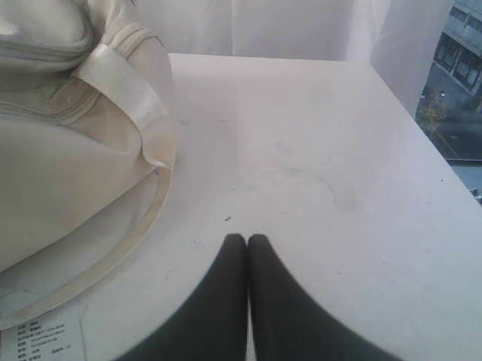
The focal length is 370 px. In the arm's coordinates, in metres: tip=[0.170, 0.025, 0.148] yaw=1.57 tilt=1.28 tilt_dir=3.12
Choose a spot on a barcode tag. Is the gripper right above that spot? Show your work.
Barcode tag: pixel (38, 339)
Spot straight below the gripper: below the image
Error right in the image ~ -0.126 m
Error up in the image ~ 0.055 m
Image right, in the arm's axes = (cos(yaw), sin(yaw)) = (cos(1.57), sin(1.57)) = (0.001, 1.000)
Image up, in the arm's axes = (-sin(yaw), cos(yaw)) = (-1.000, 0.001)
Move = error right * image right + error up * image up = -0.126 * (0.001, 1.000) + 0.055 * (-1.000, 0.001) = (-0.055, -0.126) m
Goal = tip + move = (0.170, 0.025) + (-0.055, -0.126) = (0.115, -0.101) m
Distance to move = sqrt((-0.055)**2 + (-0.126)**2) = 0.137 m
Lined up (within 0.02 m)? 0.137 >= 0.02, so no
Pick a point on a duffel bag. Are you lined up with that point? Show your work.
Duffel bag: pixel (68, 173)
Spot straight below the gripper: below the image
Error right in the image ~ -0.119 m
Error up in the image ~ 0.137 m
Image right, in the arm's axes = (cos(yaw), sin(yaw)) = (cos(1.57), sin(1.57)) = (0.001, 1.000)
Image up, in the arm's axes = (-sin(yaw), cos(yaw)) = (-1.000, 0.001)
Move = error right * image right + error up * image up = -0.119 * (0.001, 1.000) + 0.137 * (-1.000, 0.001) = (-0.137, -0.119) m
Goal = tip + move = (0.170, 0.025) + (-0.137, -0.119) = (0.033, -0.094) m
Distance to move = sqrt((-0.137)**2 + (-0.119)**2) = 0.181 m
Lined up (within 0.02 m)? 0.181 >= 0.02, so no
